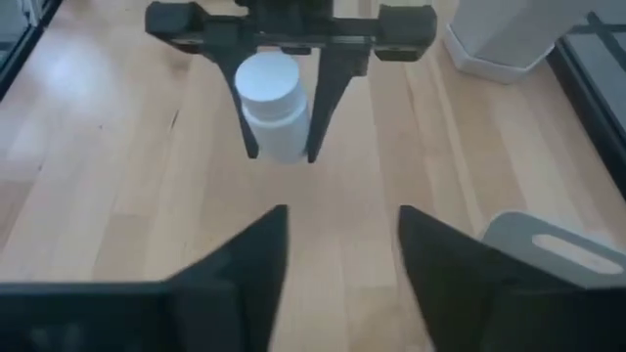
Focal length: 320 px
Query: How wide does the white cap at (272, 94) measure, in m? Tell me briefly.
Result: To fit around the white cap at (272, 94), the fingers should spread 0.034 metres.
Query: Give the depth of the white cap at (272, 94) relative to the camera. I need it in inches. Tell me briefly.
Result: From the viewpoint of this photo, the white cap at (272, 94) is 6.7 inches away.
